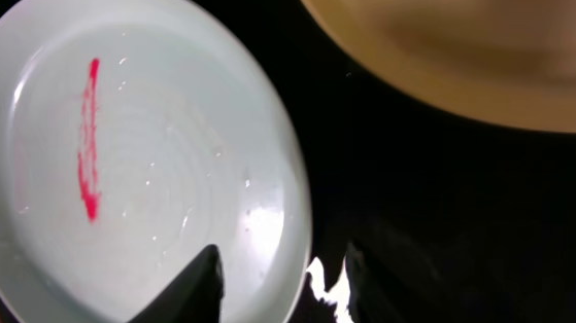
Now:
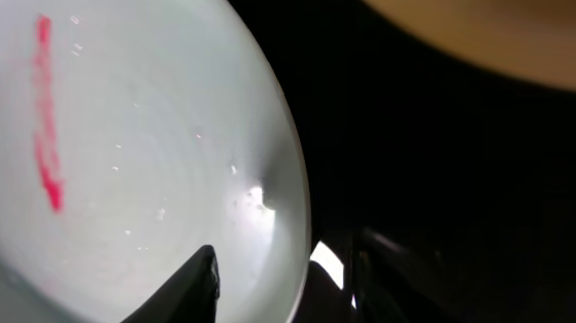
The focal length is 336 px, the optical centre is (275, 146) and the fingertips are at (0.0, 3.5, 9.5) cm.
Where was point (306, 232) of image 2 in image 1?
[309, 237]
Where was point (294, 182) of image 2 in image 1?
[299, 195]
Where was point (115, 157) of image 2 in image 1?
[148, 173]
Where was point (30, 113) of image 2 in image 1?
[76, 136]
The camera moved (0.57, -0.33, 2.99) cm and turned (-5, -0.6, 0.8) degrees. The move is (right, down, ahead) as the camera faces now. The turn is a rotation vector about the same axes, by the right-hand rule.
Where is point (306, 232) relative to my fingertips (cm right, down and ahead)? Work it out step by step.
In image 1: (309, 237)
Lens distortion: small
With the camera's turn undone = (309, 237) rotated by (5, 0.6, -0.8) degrees = (313, 206)
Disparity in y = 206 - 232 = -26 px
Pixels from centre = 206 - 146 = 60 px
Depth = (focal length * move down - pixels from centre * move ahead) / disparity = (336 * (-0.33) - 60 * 2.99) / (-26) = (-110.88 - 179.4) / (-26) = -290.28 / (-26) = 11.2 cm
Right of the camera = (x - centre x) * depth / focal length = (306 - 275) * 11.2 / 336 = 1.0 cm
Down from the camera = (y - centre y) * depth / focal length = (232 - 146) * 11.2 / 336 = 2.9 cm
From the fingertips = (right, down, depth) - fingertips = (1.0, 2.9, 11.2) - (0.0, 3.5, 9.5) = (1.0, -0.6, 1.7) cm
Between the fingers? no
